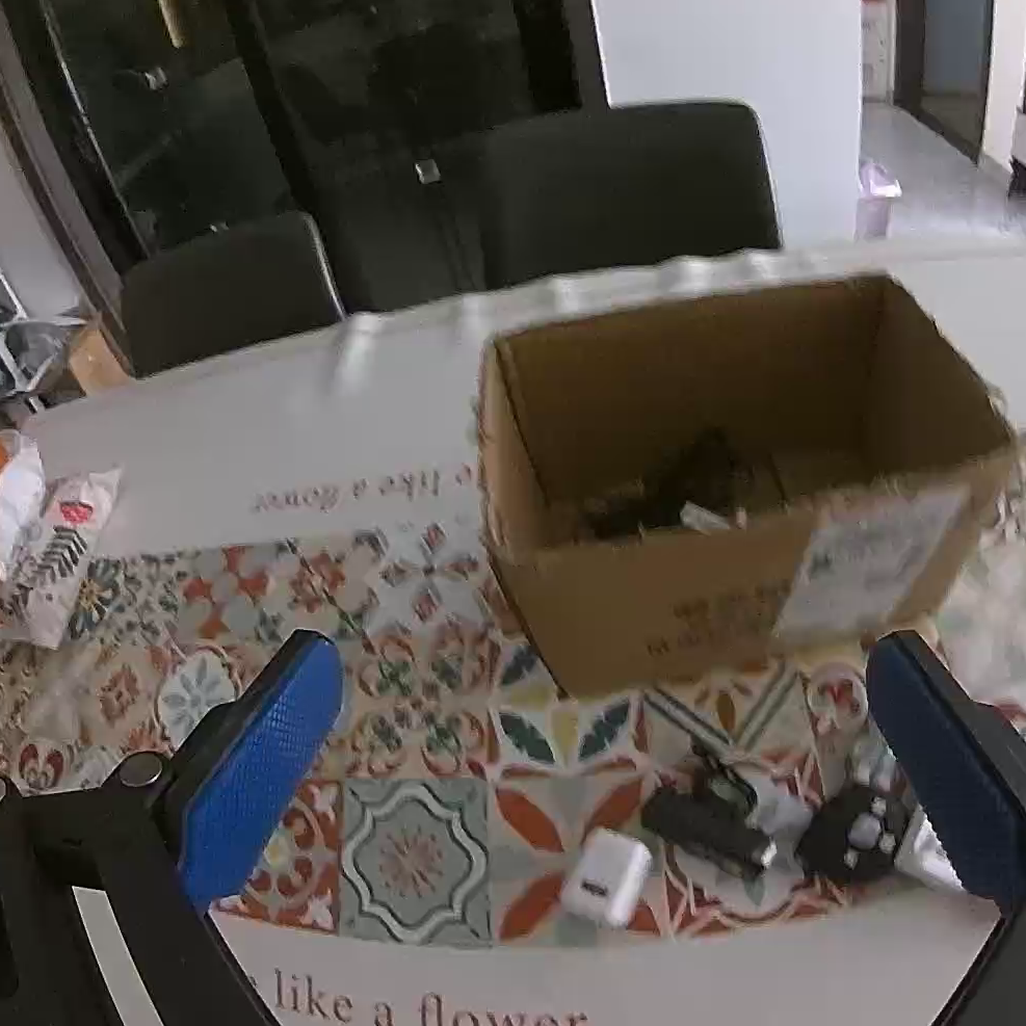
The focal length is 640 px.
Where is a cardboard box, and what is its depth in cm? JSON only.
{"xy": [839, 388], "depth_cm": 39.3}
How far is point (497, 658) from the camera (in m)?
0.379
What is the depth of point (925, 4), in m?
2.525
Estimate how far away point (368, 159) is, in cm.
140.5
